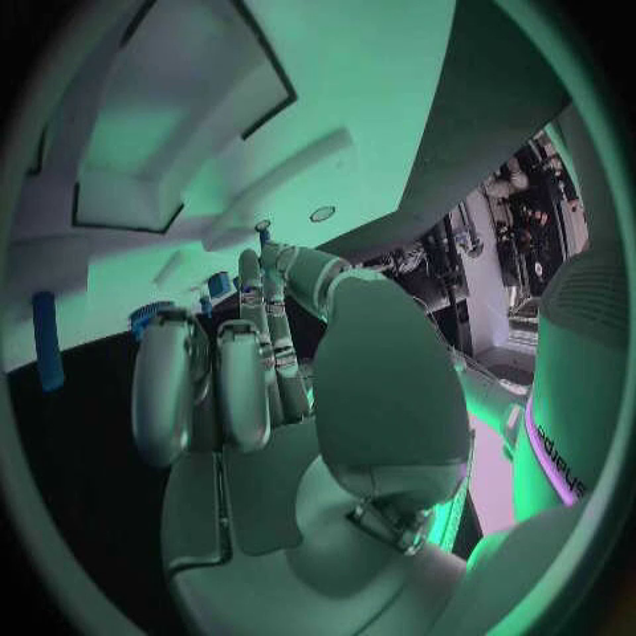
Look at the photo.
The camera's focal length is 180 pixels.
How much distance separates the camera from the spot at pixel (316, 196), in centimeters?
Maybe 11.4 cm.
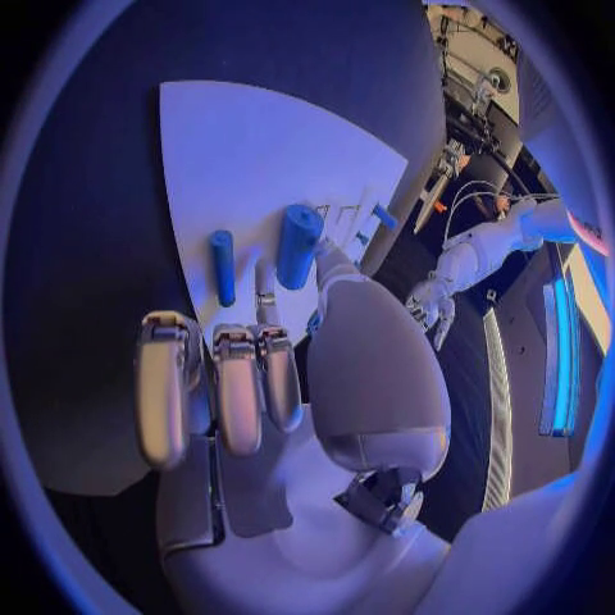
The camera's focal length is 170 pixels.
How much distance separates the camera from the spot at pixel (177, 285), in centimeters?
Maybe 10.2 cm.
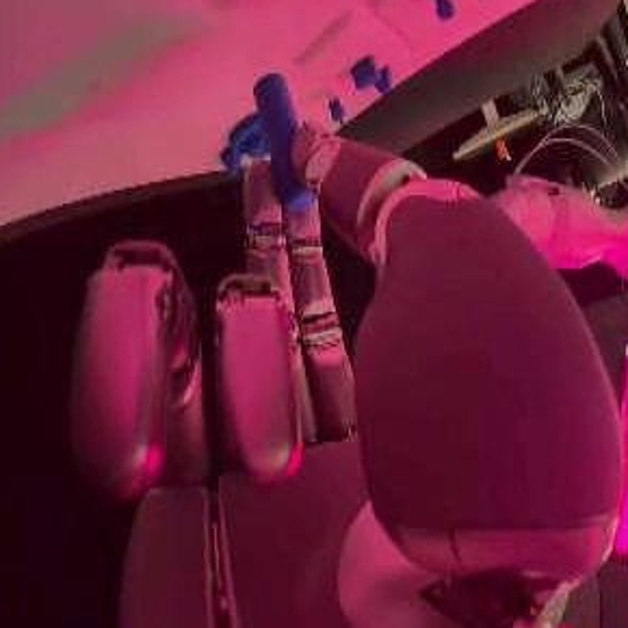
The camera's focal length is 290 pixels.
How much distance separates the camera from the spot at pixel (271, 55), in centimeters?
Maybe 16.6 cm.
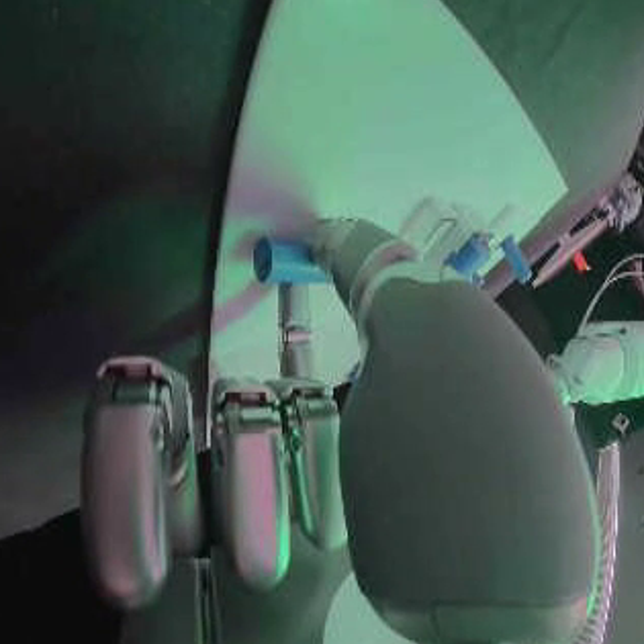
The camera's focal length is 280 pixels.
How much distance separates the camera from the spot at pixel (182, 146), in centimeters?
Maybe 6.9 cm.
